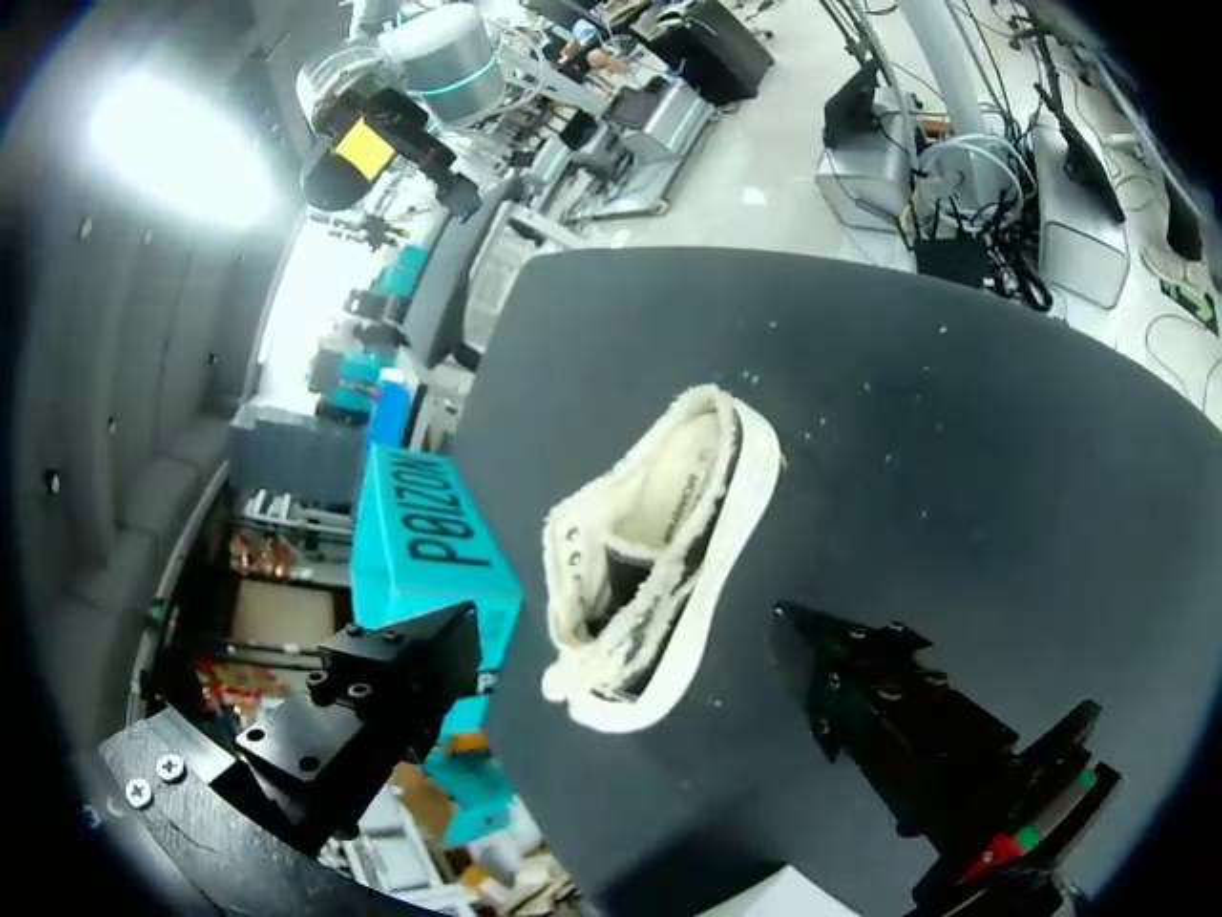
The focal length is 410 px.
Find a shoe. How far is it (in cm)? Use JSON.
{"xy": [715, 476], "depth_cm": 22.1}
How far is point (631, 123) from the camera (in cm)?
129.5
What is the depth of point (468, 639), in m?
0.09
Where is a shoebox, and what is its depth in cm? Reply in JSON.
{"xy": [426, 554], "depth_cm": 41.4}
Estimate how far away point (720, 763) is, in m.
0.23
